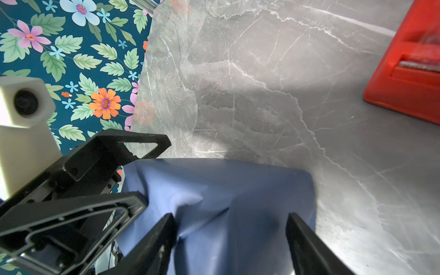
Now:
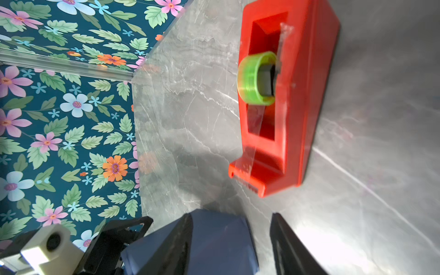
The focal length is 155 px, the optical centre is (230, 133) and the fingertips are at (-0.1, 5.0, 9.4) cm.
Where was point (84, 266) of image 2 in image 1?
[65, 164]
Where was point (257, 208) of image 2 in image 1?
[337, 163]
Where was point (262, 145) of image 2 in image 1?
out of view
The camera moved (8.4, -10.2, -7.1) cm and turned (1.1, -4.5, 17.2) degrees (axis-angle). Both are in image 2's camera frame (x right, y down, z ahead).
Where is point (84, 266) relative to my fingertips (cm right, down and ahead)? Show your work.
Match in image 1: (65, 164)
Lens distortion: small, but non-square pixels can throw off triangulation
Depth by eye ~ 21.7 cm
Right of the camera ~ -20.6 cm
Down from the camera ~ 17.6 cm
From the fingertips = (right, down, depth) - fingertips = (-20.6, 17.6, 21.7) - (-0.1, 5.0, 9.4) = (-20.5, 12.6, 12.3) cm
If I closed now, would that point be between the fingertips? no
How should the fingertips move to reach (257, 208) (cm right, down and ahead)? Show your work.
Match in image 1: (337, 163)
Lens distortion: small
Without the rotation = (337, 163) rotated by (-1.1, 4.5, -17.2) degrees = (361, 131)
Parallax in x = 361 - 257 = 104 px
Pixels from centre = 361 - 230 = 131 px
Depth = (focal length * move right - pixels from centre * move ahead) / parallax = (155 * 8.4 - 131 * (-7.1)) / 104 = (1302 - (-930.1)) / 104 = 2232.1 / 104 = 21.5 cm
Right of the camera ~ 3.8 cm
Down from the camera ~ 9.9 cm
From the fingertips = (right, down, depth) - fingertips = (3.8, 9.9, 21.5) - (-0.1, 5.0, 9.4) = (3.9, 4.9, 12.1) cm
If I closed now, would that point be between the fingertips? no
